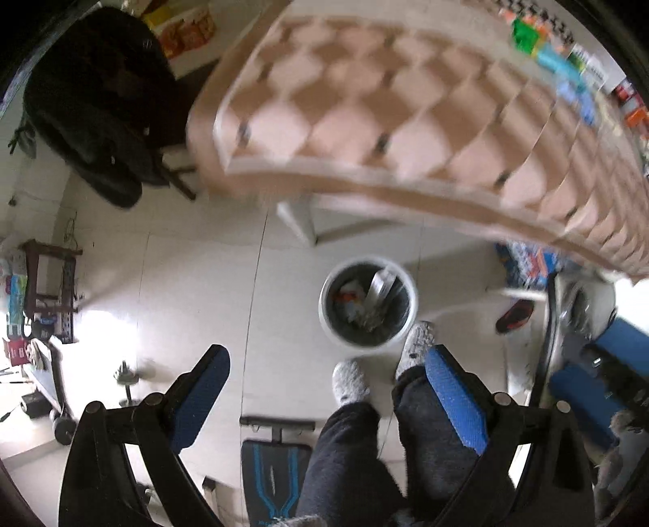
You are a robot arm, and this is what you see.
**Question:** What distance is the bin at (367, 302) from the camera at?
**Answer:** 78.7 centimeters.

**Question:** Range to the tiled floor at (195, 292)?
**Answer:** 96.1 centimeters.

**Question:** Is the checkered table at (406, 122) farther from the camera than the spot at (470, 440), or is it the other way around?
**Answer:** The checkered table at (406, 122).

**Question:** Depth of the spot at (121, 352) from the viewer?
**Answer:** 95.8 centimeters.

